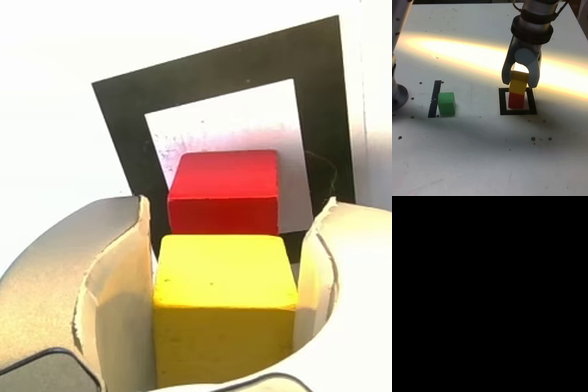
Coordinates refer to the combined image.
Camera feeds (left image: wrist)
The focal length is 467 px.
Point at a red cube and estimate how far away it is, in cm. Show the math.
Location: (224, 191)
Opposite edges: (170, 190), (279, 193)
Span in the image = sqrt((279 - 170)**2 + (193 - 190)**2) = 109 px
Real span ~ 4.1 cm
Depth = focal length * real span / span in the image = 467 * 4.1 / 109 = 17.6 cm
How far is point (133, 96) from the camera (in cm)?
19.5
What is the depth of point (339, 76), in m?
0.17
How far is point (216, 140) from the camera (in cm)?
19.8
